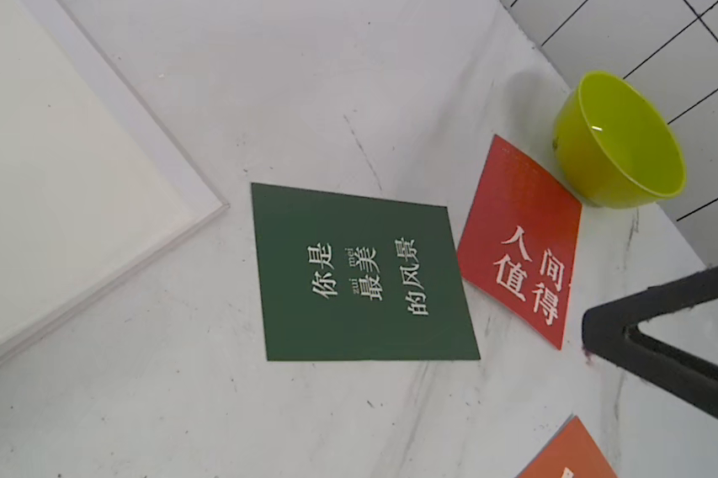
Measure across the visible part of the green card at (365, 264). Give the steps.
Real size ≈ 9.8 cm
Edges: (365, 197), (366, 359)
Apparent size = √((366 - 365)² + (359 - 197)²) = 162 px
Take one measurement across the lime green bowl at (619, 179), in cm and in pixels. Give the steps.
Real size ≈ 11.1 cm
Edges: (581, 79), (643, 204)
Apparent size = √((643 - 581)² + (204 - 79)²) = 140 px
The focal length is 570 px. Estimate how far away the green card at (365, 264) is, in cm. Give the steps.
Depth = focal length · real size / apparent size = 570 · 9.8 / 162 = 34.5 cm
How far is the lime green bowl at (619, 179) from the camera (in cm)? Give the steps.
Depth = focal length · real size / apparent size = 570 · 11.1 / 140 = 45.2 cm
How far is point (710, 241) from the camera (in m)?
0.563
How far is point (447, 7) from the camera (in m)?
0.504
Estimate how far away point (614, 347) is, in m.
0.221
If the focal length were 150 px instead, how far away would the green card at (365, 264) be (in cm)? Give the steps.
Depth = focal length · real size / apparent size = 150 · 9.8 / 162 = 9.1 cm
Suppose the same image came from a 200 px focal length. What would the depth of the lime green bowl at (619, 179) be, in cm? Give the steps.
Depth = focal length · real size / apparent size = 200 · 11.1 / 140 = 15.9 cm
